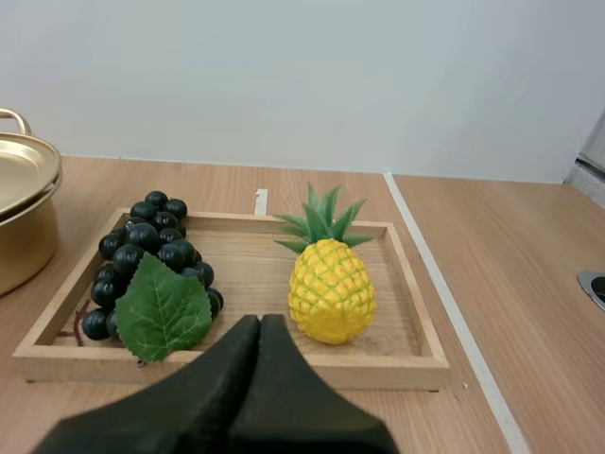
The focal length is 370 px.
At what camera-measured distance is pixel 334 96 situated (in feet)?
1.431

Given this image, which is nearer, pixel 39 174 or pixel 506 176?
pixel 39 174

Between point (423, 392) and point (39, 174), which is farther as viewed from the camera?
point (39, 174)

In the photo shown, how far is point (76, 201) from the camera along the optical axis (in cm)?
38.3

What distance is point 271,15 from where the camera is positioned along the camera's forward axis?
38.4 centimetres

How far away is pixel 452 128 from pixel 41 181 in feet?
1.446

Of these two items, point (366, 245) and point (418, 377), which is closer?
point (418, 377)

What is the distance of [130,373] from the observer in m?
0.221

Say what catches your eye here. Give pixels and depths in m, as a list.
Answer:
- small yellow pineapple (331, 288): 0.220 m

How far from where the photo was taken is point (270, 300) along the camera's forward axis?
0.282m

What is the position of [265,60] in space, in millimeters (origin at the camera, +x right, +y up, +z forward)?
(-45, 192, 410)

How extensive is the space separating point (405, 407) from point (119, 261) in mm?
201

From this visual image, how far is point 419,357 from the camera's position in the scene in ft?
0.760

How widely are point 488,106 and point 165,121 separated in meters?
0.398

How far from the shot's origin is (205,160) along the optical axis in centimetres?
47.7

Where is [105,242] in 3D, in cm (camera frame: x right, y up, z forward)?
(-14.6, -0.9, 26.6)

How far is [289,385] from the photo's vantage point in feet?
0.231

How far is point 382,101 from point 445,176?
0.469ft
